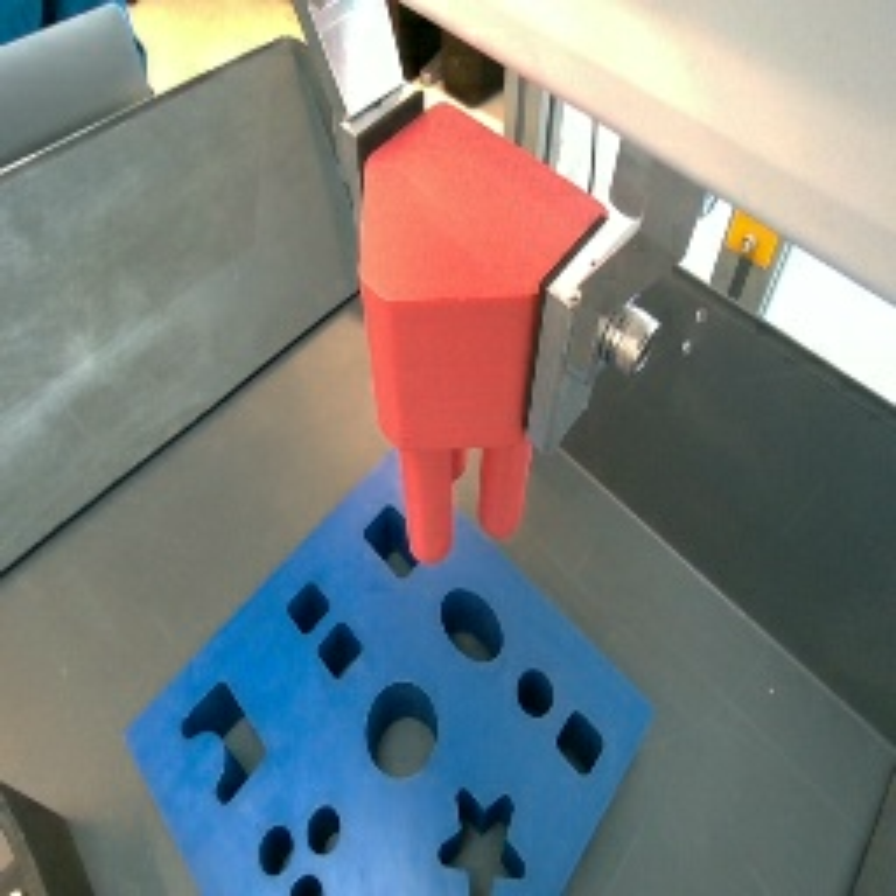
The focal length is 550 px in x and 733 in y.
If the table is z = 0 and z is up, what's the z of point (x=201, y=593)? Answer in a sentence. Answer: It's 0.0cm up.
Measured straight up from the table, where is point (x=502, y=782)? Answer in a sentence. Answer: It's 4.9cm up.
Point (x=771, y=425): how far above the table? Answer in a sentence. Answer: It's 11.1cm up.
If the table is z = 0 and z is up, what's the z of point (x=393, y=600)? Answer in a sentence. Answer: Its height is 4.9cm.
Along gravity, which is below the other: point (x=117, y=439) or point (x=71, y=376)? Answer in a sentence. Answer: Point (x=117, y=439) is lower.
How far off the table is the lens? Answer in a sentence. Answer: The camera is at 37.9cm.
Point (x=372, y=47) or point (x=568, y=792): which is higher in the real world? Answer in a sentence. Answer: Point (x=372, y=47) is higher.
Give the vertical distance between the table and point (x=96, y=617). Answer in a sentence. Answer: Its height is 0.0cm.
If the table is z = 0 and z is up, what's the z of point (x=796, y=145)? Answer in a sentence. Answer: Its height is 34.7cm.
